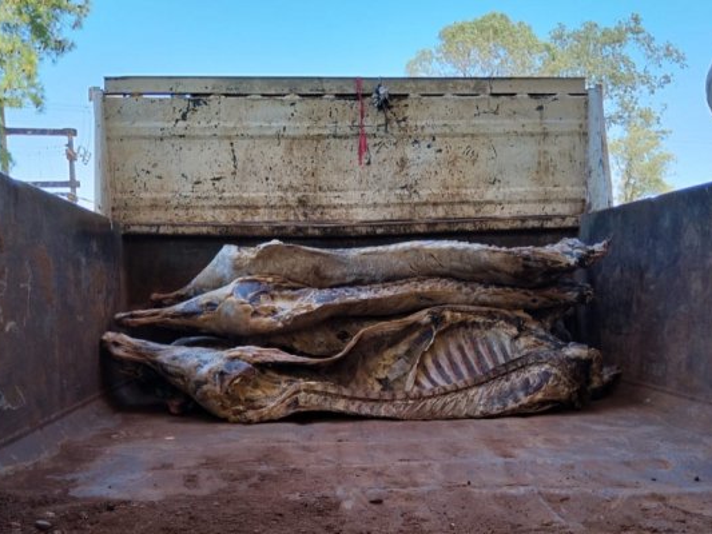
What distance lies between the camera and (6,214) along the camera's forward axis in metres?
1.84

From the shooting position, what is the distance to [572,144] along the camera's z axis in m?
3.59

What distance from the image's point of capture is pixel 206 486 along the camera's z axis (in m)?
1.55

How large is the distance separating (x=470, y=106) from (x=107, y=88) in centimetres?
180

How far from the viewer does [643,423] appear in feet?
7.16

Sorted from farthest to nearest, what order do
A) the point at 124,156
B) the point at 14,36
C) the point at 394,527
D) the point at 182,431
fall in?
1. the point at 14,36
2. the point at 124,156
3. the point at 182,431
4. the point at 394,527

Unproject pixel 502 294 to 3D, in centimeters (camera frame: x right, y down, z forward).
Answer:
(56, 10, 272)

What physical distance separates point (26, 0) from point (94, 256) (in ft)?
38.1

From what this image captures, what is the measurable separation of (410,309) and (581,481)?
1.24 metres

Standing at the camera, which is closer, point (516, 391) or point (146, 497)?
point (146, 497)

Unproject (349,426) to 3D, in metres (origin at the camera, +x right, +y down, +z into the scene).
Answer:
(-0.02, 0.51, 2.25)

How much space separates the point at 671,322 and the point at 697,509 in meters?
1.16

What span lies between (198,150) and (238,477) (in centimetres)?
215

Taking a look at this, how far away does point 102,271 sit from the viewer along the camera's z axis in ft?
8.91

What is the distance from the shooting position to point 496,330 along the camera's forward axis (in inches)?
104

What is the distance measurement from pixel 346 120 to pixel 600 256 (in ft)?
4.67

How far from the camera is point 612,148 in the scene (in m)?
18.5

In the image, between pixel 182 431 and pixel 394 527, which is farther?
pixel 182 431

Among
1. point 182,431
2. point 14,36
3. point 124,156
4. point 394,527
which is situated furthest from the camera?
point 14,36

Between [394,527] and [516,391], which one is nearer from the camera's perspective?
[394,527]

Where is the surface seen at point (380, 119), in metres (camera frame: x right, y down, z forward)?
(0.12, -0.73, 3.50)

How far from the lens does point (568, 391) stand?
2.39 meters

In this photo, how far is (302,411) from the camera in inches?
93.3
